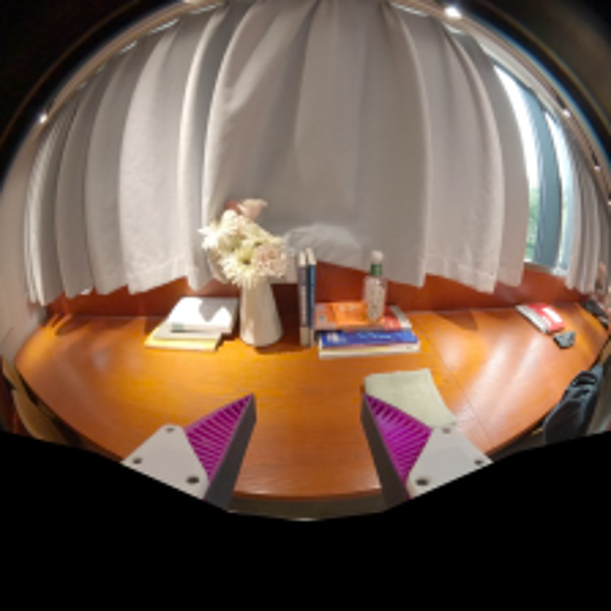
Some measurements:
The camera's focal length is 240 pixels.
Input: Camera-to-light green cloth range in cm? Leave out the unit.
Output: 48.2
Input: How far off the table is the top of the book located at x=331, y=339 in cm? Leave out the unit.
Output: 2.9
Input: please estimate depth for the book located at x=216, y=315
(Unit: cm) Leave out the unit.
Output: 71.3
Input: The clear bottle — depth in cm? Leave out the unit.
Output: 63.2
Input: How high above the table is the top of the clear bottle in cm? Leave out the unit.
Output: 24.4
